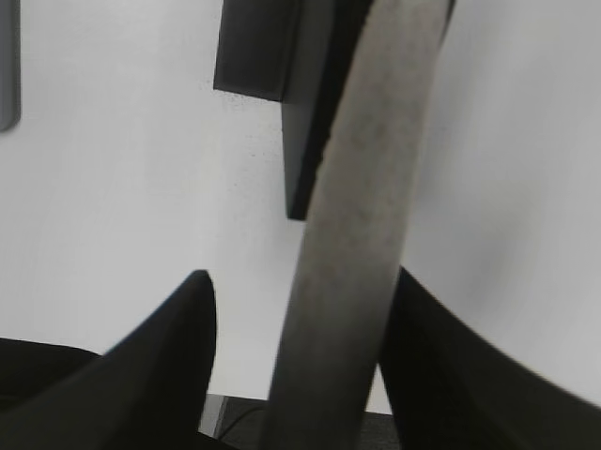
I want to know how far the black knife stand near (273, 56) is from the camera. -> approximately 19.7 centimeters
Quick one: depth of the spot at pixel (454, 54)? -> approximately 20.4 centimeters
Could you estimate how far the spot at pixel (301, 372) is from the camera? -> approximately 8.4 centimeters
What's the depth of the spot at pixel (263, 260) in this frame? -> approximately 24.6 centimeters
For the spot at pixel (237, 62) and the spot at pixel (392, 157), which is farther from the camera? -> the spot at pixel (237, 62)
How far away does the spot at pixel (36, 137) sit from the point where this was shot? -> approximately 21.0 centimeters
